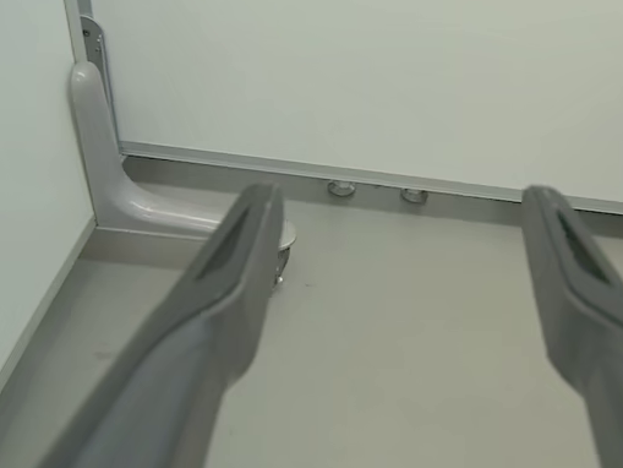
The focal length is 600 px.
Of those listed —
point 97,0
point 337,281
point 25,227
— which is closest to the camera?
point 25,227

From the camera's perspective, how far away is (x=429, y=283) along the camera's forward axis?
2.404 feet

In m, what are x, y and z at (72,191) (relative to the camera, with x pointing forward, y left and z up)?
(0.595, 0.225, 0.042)

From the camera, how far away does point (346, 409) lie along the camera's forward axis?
60.5 cm

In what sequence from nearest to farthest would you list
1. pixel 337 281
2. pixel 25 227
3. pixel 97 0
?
pixel 25 227 < pixel 97 0 < pixel 337 281

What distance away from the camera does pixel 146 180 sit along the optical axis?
82.2 cm

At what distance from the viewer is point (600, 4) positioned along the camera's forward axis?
1.880ft

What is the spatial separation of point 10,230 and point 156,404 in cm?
47.2

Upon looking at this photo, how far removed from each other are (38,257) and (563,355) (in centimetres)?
53.4

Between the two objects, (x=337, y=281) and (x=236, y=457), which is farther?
(x=337, y=281)

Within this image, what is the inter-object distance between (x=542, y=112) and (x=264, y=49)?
330mm

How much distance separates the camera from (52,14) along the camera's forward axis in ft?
1.613

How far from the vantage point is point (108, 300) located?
2.248 feet

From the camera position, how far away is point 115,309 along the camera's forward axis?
2.227 feet

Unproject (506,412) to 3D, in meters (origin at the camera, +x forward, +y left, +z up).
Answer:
(0.609, -0.199, -0.181)

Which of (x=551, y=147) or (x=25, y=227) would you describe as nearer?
(x=25, y=227)

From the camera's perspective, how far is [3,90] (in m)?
0.445

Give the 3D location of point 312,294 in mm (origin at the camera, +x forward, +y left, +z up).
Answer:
(708, -4, -68)

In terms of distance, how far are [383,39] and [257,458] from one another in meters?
0.434

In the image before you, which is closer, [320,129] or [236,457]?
[236,457]

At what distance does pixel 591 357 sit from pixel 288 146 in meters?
0.672

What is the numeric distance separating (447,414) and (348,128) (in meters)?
0.338

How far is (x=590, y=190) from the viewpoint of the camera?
73.8 centimetres
